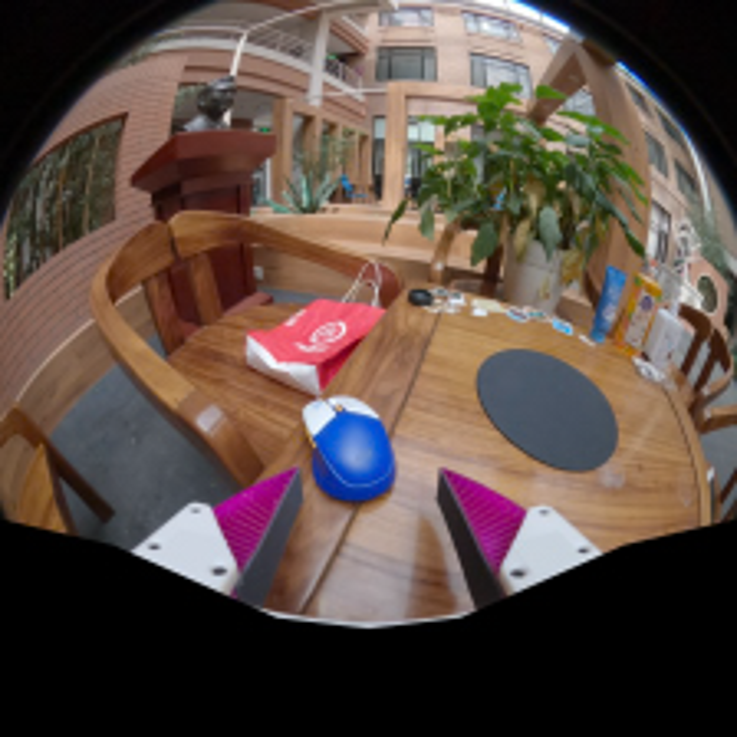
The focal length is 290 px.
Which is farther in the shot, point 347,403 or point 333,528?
point 347,403

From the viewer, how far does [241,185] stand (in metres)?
1.17

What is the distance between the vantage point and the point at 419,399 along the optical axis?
301 millimetres

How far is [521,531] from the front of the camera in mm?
83

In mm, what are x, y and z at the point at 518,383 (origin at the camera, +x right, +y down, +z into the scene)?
(186, 20, 325)

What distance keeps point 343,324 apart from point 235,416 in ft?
1.03

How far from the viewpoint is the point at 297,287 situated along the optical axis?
6.203 ft

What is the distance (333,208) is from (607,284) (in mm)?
3031

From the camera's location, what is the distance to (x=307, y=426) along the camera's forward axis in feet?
0.75

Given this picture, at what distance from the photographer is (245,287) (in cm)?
155.4

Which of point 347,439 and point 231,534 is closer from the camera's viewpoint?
point 231,534

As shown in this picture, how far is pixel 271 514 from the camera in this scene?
10.8 cm

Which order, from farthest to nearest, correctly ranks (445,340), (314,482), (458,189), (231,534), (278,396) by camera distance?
(458,189), (278,396), (445,340), (314,482), (231,534)

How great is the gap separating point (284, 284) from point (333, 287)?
0.38 metres

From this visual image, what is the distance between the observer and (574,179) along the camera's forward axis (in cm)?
56.8

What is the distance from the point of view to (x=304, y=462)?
0.758 ft

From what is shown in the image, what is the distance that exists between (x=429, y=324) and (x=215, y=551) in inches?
16.25

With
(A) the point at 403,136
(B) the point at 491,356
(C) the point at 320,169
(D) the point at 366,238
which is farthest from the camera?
(C) the point at 320,169

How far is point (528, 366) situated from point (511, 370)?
0.03m

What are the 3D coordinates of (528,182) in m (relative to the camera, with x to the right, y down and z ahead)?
(0.499, -0.581, 0.654)

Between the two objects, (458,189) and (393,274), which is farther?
(458,189)

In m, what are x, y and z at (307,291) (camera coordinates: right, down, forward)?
(-0.420, -0.523, 1.897)

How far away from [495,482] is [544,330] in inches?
14.06
